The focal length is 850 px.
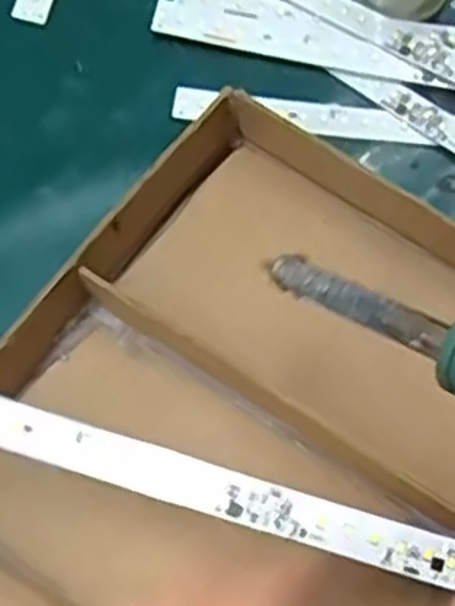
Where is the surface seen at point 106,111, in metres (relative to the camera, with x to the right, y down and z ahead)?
(-0.059, -0.095, 0.435)

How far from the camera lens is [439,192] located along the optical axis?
0.401 m

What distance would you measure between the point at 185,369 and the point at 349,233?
9.9 centimetres

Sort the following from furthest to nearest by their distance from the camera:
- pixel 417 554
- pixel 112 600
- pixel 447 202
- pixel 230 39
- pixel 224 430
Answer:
1. pixel 230 39
2. pixel 447 202
3. pixel 224 430
4. pixel 112 600
5. pixel 417 554

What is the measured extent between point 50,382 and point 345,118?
0.624 feet

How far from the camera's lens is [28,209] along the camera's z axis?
409 millimetres

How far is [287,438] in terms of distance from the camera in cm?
35.7

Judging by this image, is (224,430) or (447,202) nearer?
(224,430)

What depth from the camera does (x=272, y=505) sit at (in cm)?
31.1

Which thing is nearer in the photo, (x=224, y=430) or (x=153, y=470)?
(x=153, y=470)

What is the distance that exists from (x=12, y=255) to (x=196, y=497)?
0.512 ft

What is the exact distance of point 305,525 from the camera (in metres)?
0.307

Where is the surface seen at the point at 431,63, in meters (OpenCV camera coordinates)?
(0.101, -0.119, 0.420)

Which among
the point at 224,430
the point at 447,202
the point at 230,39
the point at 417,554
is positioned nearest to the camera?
the point at 417,554

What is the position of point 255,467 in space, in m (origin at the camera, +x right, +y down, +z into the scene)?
(0.012, 0.069, 0.359)

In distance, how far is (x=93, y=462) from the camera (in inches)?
12.70

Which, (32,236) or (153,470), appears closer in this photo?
(153,470)

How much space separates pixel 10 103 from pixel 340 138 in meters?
0.164

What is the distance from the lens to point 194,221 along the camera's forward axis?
404mm

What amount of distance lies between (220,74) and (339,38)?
0.207ft

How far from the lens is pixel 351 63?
1.412ft

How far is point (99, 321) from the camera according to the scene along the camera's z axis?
381 millimetres

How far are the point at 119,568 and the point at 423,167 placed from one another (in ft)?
0.755
